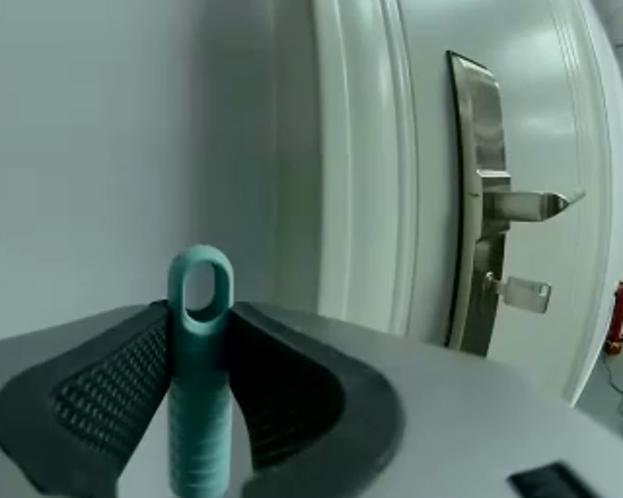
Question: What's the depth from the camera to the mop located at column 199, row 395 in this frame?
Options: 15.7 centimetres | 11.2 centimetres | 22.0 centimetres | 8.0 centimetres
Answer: 11.2 centimetres

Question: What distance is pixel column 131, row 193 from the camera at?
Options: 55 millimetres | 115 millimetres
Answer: 115 millimetres

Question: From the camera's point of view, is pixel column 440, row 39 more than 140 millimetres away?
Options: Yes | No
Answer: Yes

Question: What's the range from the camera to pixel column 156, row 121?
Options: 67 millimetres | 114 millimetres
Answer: 114 millimetres

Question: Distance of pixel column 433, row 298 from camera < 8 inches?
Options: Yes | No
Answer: No

